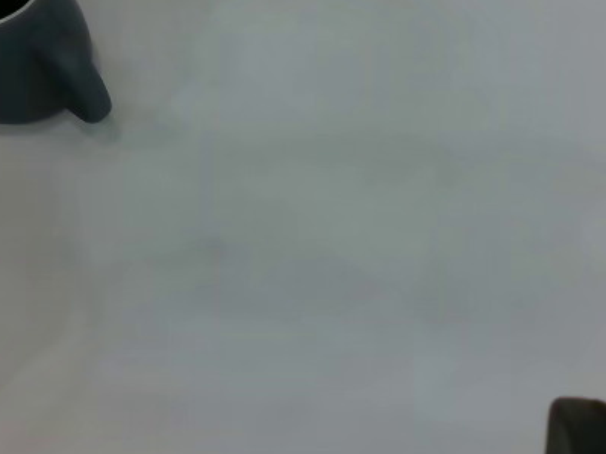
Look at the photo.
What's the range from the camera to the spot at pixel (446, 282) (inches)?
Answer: 20.4
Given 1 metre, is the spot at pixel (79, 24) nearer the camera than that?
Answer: yes
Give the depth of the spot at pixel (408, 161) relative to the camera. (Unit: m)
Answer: 0.554
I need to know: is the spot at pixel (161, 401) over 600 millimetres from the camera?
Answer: no
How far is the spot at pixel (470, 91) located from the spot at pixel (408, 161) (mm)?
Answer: 66
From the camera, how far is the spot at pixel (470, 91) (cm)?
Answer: 57.7
